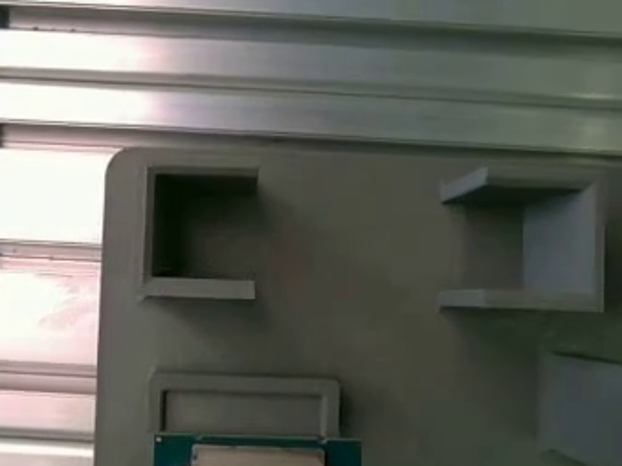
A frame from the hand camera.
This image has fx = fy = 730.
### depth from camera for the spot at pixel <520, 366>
Roughly 0.242 metres.

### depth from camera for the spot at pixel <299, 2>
Roughly 0.248 metres.

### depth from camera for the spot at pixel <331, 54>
Roughly 0.249 metres.

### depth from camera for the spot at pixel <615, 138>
Roughly 0.258 metres.

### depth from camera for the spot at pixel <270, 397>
Roughly 0.221 metres.

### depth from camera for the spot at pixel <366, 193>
Roughly 0.240 metres.

